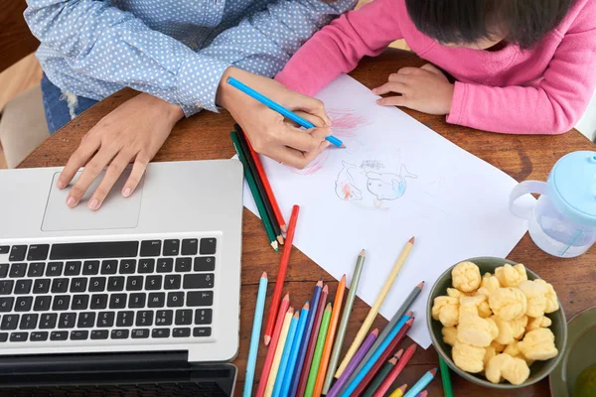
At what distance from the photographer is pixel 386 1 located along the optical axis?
74 centimetres

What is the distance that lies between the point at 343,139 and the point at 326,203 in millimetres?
102

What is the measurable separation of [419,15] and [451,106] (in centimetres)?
17

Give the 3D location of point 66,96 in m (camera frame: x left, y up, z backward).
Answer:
(0.40, 0.17, -0.88)

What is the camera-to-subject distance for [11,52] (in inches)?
36.0

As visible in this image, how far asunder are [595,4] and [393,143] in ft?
0.97

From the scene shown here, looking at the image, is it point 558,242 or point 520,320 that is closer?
point 520,320

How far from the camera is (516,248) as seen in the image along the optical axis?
595mm

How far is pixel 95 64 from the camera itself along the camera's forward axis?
720 mm

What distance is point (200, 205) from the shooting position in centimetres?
63

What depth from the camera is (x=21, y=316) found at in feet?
1.86

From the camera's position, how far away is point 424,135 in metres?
0.68

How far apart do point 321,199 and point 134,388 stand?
0.30 metres

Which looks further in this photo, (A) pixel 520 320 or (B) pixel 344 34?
(B) pixel 344 34

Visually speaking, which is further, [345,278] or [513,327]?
[345,278]

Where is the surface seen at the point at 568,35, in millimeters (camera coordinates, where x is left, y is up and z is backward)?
(-345, 208, -657)

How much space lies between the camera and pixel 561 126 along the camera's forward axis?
0.66 m

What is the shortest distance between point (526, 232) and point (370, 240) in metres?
0.18

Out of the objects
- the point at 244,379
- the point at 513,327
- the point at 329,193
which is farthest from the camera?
the point at 329,193

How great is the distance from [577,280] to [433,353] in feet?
0.61

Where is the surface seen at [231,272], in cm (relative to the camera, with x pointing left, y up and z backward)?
(7, -8, -58)

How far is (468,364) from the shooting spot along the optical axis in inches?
17.6

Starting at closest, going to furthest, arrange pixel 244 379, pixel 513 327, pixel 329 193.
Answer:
pixel 513 327 → pixel 244 379 → pixel 329 193
